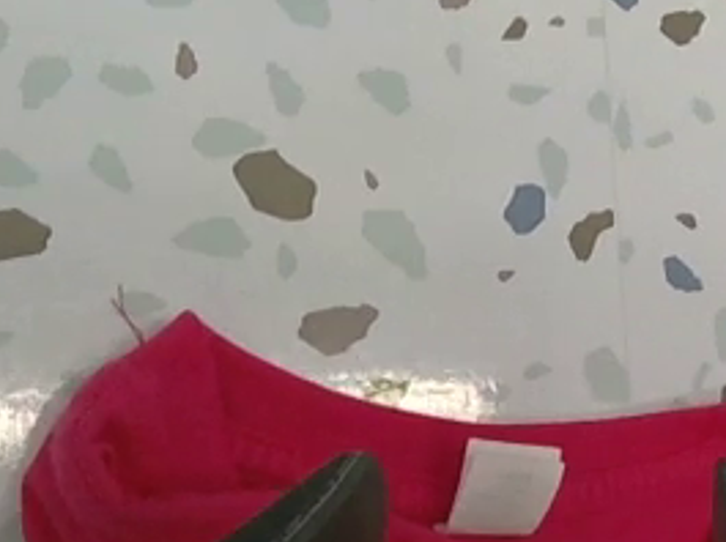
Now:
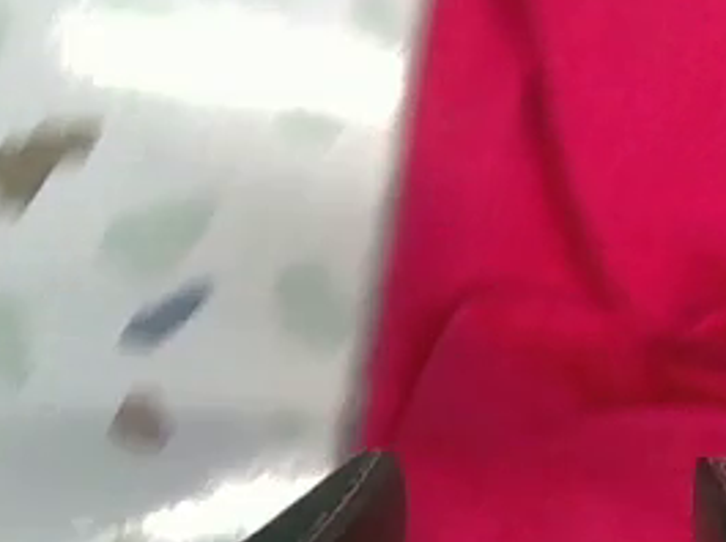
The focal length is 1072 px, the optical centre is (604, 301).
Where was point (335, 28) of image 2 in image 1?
out of view
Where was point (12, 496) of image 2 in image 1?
out of view
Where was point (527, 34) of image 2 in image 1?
out of view
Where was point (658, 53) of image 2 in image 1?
out of view
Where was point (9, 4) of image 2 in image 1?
out of view
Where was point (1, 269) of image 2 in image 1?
out of view
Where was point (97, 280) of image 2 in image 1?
out of view
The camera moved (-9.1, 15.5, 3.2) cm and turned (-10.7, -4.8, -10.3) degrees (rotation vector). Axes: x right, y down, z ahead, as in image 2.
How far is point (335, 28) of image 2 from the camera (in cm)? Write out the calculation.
Same point in image 1: out of view, so can't triangulate
Estimated depth ≈ 20.1 cm
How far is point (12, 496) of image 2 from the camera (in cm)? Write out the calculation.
Same point in image 1: out of view, so can't triangulate
Estimated depth ≈ 18.4 cm
